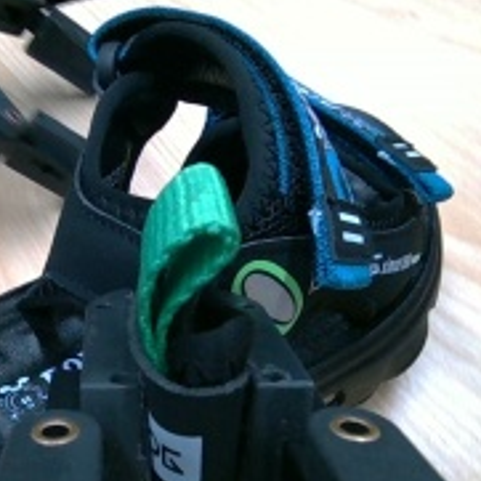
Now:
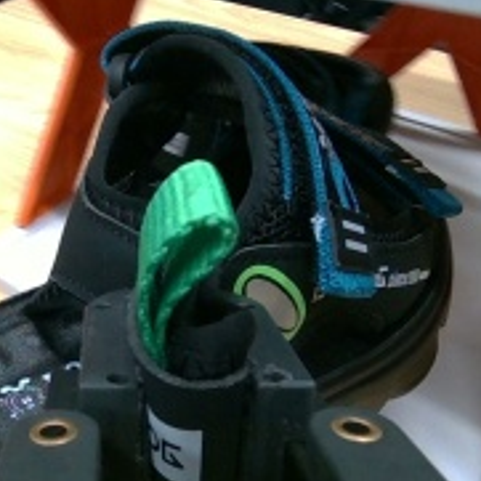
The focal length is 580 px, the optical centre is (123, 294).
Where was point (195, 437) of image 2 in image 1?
moved
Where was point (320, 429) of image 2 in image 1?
on the gripper
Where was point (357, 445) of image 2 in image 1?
on the gripper
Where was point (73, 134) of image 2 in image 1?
out of view
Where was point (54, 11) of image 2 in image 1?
out of view
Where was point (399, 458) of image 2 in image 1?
on the gripper
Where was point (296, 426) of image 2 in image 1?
on the gripper
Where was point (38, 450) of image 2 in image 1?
on the gripper
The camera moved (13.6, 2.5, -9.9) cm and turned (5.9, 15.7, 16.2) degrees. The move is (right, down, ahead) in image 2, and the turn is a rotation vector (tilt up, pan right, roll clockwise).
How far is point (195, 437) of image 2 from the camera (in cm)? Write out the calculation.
Match in image 1: it moved, so can't triangulate
Estimated depth ≈ 7.3 cm
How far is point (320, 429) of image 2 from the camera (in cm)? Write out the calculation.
Match in image 1: it moves with the camera, so can't triangulate
Estimated depth ≈ 6.8 cm
